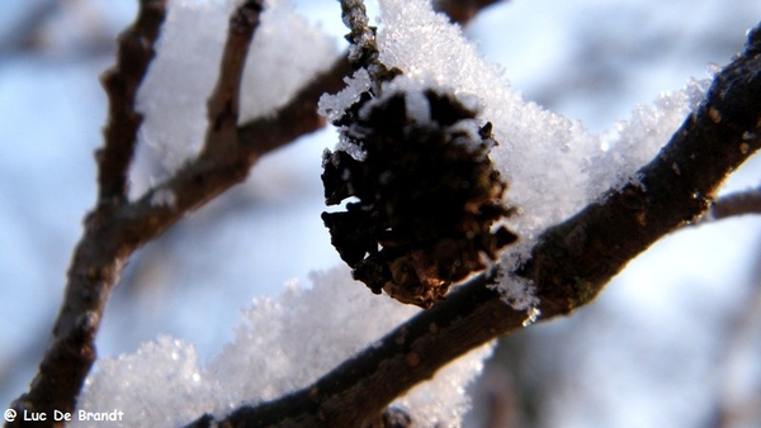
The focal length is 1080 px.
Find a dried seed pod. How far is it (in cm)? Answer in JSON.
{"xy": [414, 195], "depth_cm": 8.3}
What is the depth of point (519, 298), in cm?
10.9
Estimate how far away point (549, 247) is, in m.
0.109
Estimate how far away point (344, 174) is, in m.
0.087
